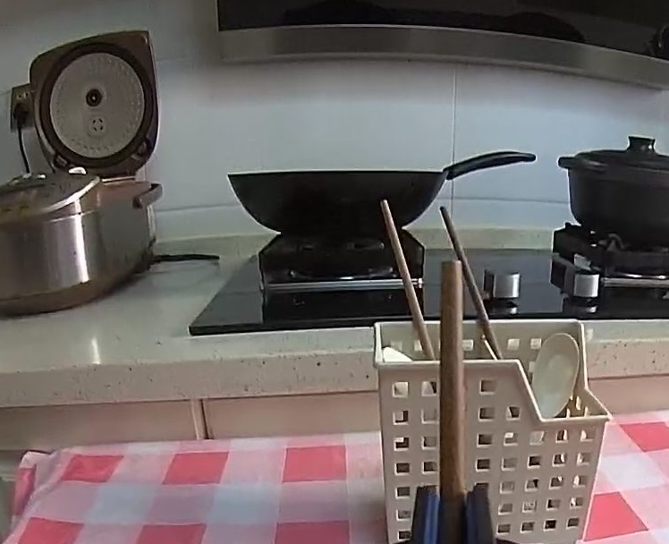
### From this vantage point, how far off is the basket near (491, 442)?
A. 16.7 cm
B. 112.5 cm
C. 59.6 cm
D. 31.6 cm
D. 31.6 cm

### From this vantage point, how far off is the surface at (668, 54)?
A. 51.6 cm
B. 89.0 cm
B. 89.0 cm

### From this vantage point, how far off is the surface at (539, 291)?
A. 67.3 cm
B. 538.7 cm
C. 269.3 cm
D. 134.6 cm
A. 67.3 cm

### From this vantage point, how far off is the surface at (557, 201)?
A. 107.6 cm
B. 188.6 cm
A. 107.6 cm

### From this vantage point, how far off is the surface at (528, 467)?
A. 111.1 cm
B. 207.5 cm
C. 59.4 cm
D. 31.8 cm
D. 31.8 cm

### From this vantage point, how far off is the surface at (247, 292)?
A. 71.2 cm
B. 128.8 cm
A. 71.2 cm

